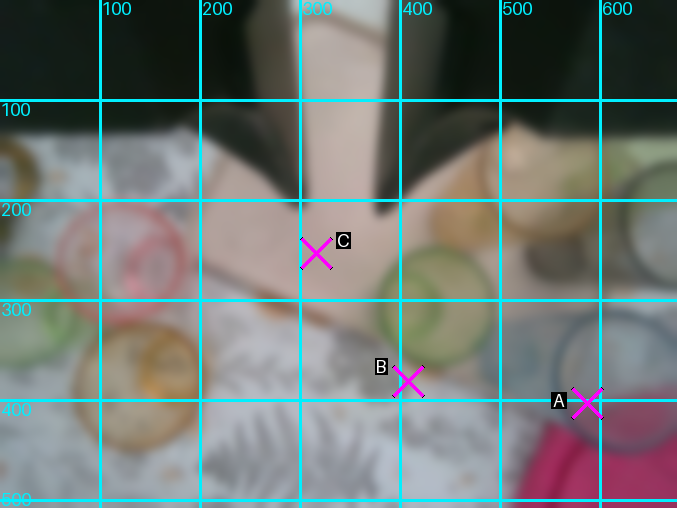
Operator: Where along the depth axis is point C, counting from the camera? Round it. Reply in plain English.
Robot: Somewhere near 38 cm.
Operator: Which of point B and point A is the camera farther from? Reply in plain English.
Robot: Point B, I'd say.
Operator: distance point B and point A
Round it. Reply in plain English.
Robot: roughly 15 cm
